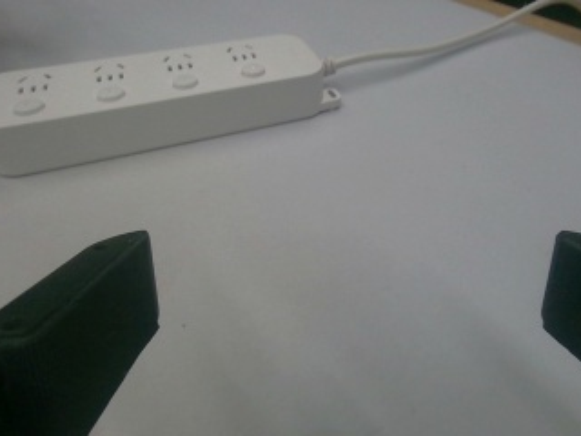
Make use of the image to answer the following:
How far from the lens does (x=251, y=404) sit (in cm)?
14.0

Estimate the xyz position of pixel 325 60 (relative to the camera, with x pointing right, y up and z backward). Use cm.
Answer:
(2.5, 11.2, -28.1)

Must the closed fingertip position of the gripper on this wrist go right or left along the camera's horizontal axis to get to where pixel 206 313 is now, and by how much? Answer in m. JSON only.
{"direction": "left", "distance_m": 0.048}

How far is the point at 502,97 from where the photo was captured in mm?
286

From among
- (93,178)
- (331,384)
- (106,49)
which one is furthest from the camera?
(106,49)

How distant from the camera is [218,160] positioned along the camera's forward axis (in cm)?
23.7

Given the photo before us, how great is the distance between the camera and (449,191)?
217mm

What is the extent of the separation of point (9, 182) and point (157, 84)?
0.098m

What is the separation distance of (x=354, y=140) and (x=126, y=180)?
138 millimetres

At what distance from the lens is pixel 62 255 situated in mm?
188

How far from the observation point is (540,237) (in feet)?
0.635

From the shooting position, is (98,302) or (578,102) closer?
(98,302)

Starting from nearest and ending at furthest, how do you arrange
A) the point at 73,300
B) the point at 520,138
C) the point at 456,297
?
the point at 73,300
the point at 456,297
the point at 520,138

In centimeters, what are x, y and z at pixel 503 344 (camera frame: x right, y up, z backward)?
(8.6, -5.1, -15.5)

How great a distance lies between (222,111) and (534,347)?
20.2cm

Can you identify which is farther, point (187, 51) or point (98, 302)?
point (187, 51)

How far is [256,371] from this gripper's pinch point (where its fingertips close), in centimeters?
6.8

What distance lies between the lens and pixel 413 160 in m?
0.236

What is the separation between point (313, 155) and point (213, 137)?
0.065 meters

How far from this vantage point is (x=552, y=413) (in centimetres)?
13.7

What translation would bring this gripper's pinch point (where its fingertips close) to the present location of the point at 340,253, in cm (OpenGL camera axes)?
(1.1, -1.0, -7.6)

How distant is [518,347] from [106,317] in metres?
0.153

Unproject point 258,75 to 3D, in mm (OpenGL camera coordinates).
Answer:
(-19, 88, -243)

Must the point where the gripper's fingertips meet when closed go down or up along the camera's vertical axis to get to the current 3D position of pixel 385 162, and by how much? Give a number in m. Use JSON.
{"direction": "up", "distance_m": 0.040}

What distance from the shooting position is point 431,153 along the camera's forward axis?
241 millimetres

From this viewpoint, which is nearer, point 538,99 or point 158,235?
point 158,235

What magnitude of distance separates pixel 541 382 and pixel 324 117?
0.636 ft
